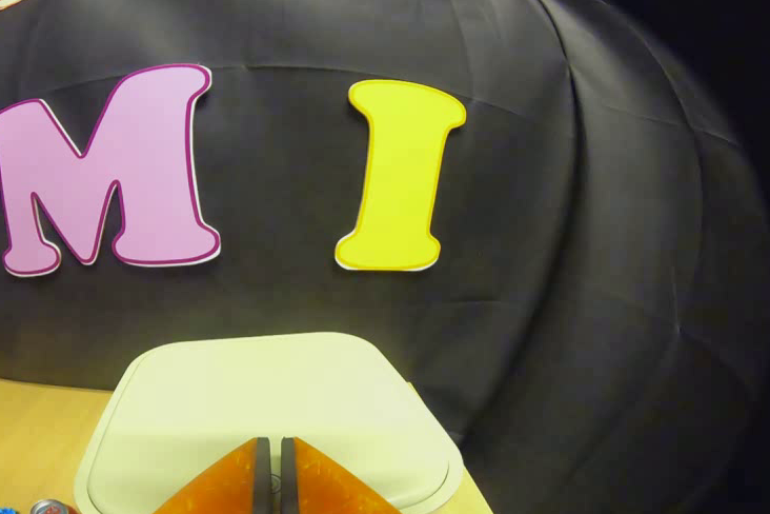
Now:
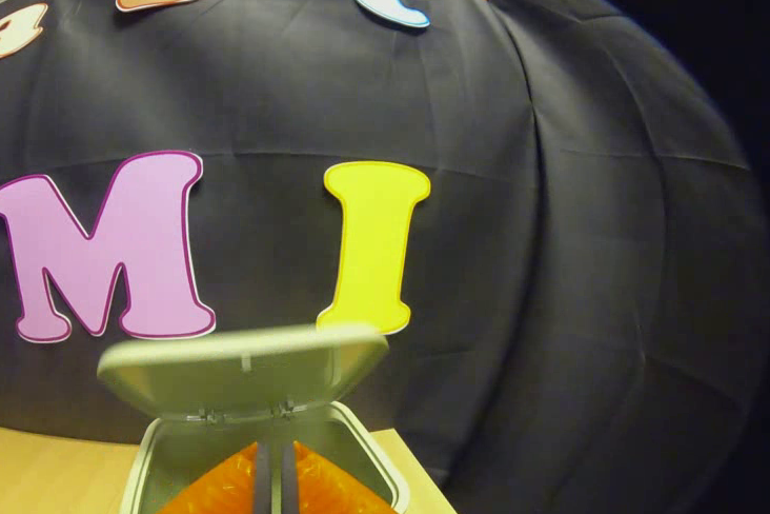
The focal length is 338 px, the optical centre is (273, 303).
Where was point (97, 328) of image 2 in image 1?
[88, 255]
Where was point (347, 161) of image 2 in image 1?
[375, 79]
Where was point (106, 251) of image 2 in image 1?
[100, 168]
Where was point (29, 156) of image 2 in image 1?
[25, 85]
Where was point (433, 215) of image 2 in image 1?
[469, 145]
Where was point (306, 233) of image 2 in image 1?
[326, 153]
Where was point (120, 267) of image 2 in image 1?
[114, 185]
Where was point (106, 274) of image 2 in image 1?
[99, 194]
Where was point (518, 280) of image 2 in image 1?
[551, 230]
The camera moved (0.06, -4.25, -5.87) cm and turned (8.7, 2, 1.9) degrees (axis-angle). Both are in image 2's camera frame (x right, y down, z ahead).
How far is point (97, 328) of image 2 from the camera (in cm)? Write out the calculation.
In image 1: (88, 255)
Lens distortion: too large to triangulate
Depth by eye ≈ 47.8 cm
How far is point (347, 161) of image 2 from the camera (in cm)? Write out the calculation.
In image 1: (375, 79)
Lens distortion: too large to triangulate
Depth by eye ≈ 42.8 cm
